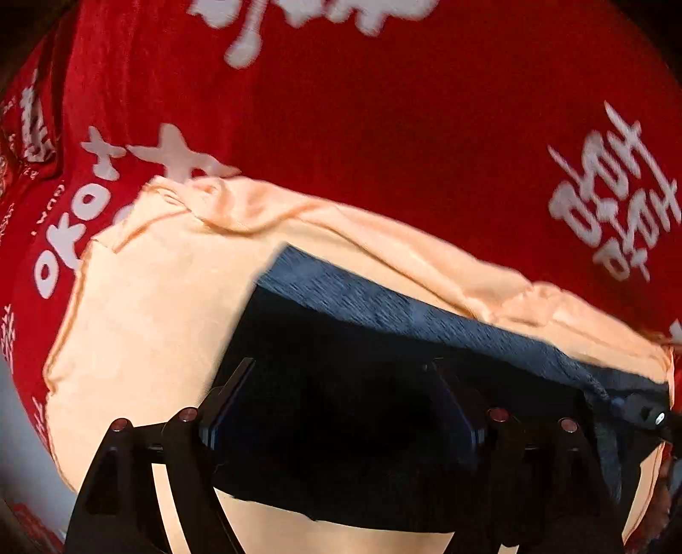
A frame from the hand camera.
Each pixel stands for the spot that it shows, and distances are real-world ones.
Give me the direct distance from the spot at (333, 379) to the spot at (195, 394). 116 millimetres.
how much behind the spot at (333, 379) is the spot at (160, 236) 46 millimetres.
Need to know the nearer one: the spot at (195, 394) or the spot at (416, 93). The spot at (416, 93).
Length of the straight line joining the spot at (160, 236) and the spot at (311, 73)? 204 millimetres.
